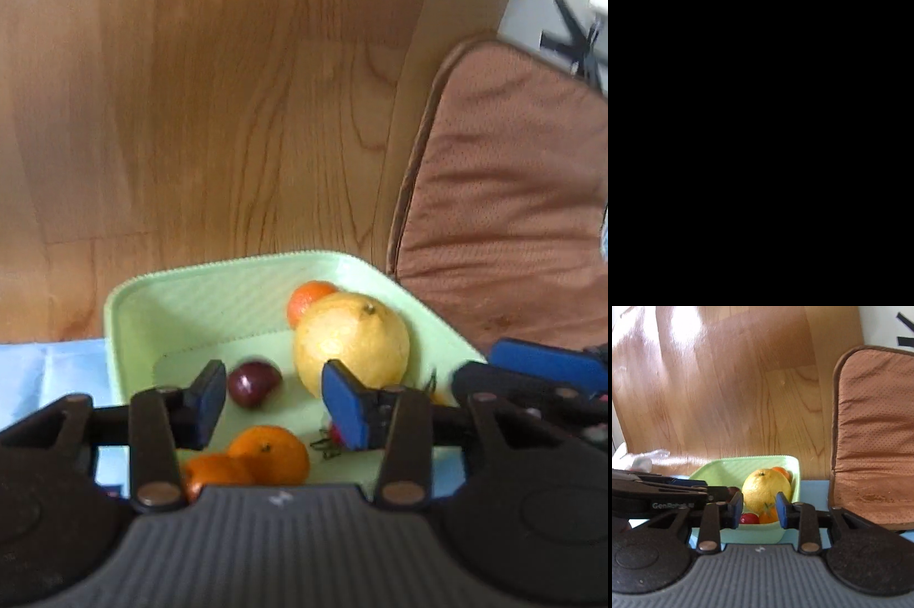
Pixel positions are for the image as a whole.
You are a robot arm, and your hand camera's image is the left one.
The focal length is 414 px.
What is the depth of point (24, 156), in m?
0.227
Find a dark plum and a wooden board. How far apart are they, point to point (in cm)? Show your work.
Dark plum: at (254, 384), depth ≈ 21.7 cm
Wooden board: at (159, 87), depth ≈ 23.1 cm
Offset in the image plane ≈ 18.6 cm
Depth offset = 23.1 - 21.7 = 1.4 cm
Straight-line distance = √(offset in the image plane² + depth offset²) = √(18.6² + 1.4²) = 18.7 cm
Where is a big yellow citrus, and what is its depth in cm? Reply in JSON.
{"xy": [350, 339], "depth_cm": 20.2}
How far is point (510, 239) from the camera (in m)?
0.386
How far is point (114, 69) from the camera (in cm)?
21.4
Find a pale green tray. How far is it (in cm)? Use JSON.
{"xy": [137, 303], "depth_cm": 24.0}
